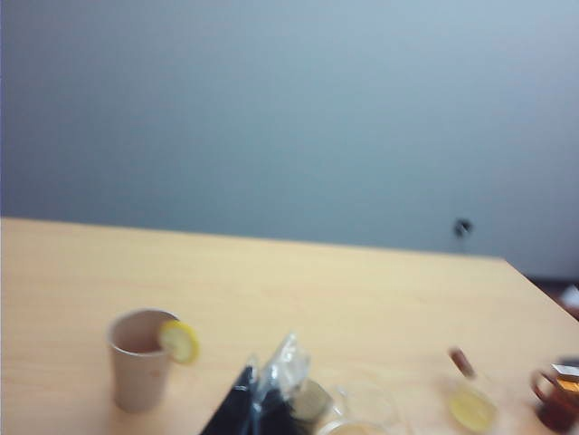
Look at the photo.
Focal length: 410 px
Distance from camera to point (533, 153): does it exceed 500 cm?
No.
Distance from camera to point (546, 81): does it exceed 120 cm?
Yes.
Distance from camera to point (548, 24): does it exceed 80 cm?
Yes.
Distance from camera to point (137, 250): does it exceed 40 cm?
Yes.
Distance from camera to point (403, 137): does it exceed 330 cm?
No.
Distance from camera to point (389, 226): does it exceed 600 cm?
No.
